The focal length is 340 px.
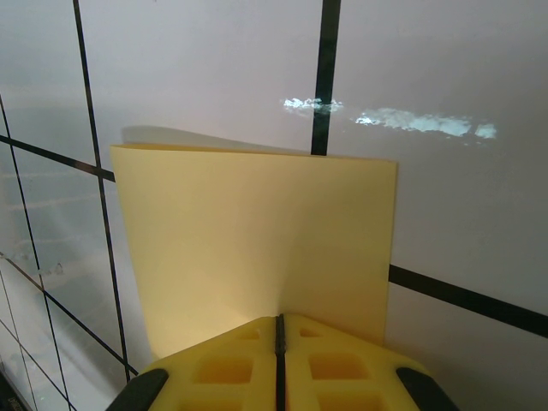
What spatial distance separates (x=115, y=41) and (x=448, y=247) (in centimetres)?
11.3

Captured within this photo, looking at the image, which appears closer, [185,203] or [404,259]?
[404,259]

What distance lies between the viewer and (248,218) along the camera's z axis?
8.9 centimetres

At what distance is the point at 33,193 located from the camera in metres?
0.190

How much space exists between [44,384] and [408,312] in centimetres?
35.2

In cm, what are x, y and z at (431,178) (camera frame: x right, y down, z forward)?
(2.9, -0.6, 6.1)

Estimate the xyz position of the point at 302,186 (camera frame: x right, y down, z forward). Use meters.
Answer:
(0.007, -0.005, 0.078)

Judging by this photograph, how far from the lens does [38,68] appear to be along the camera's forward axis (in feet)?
0.480

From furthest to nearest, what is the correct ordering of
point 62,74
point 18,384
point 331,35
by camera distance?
point 18,384 > point 62,74 > point 331,35

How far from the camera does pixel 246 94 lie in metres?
0.082

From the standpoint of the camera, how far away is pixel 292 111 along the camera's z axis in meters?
0.075

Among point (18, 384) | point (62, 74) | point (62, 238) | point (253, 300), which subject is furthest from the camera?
point (18, 384)

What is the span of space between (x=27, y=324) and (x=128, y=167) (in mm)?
249

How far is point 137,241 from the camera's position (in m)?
0.126

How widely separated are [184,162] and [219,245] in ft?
0.085

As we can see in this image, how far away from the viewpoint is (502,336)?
61 mm

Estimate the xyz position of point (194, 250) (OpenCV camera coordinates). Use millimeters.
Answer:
(-25, 13, 106)

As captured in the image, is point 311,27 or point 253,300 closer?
point 311,27

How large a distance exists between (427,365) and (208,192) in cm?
6.8

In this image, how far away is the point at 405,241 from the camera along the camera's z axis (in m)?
0.067

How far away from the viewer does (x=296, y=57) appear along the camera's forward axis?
7.1cm

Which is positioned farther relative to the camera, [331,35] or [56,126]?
[56,126]

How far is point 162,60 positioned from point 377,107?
66mm
